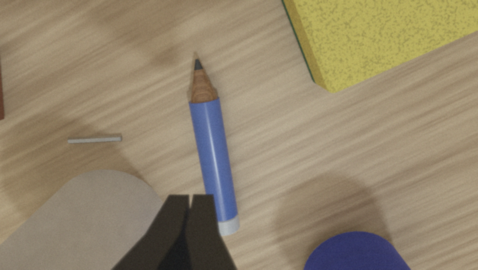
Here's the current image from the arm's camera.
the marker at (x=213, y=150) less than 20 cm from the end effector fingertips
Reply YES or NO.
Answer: YES.
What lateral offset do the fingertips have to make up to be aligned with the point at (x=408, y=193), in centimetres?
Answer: Right: 12 cm.
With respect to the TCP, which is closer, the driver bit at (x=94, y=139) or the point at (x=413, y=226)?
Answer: The driver bit at (x=94, y=139).
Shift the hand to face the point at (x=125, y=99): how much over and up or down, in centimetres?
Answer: Left: 5 cm / up: 1 cm.
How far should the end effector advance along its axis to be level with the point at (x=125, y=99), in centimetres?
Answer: 12 cm.
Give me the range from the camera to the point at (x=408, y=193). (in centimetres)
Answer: 22 cm.
